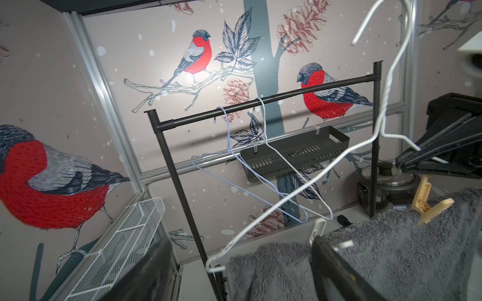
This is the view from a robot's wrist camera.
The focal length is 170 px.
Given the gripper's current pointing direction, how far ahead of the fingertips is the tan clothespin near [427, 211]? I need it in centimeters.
9.3 cm

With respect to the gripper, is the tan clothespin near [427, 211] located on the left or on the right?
Right

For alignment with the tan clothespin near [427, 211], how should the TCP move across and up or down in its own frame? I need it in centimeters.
Right: 23.7 cm, then down: 7.6 cm

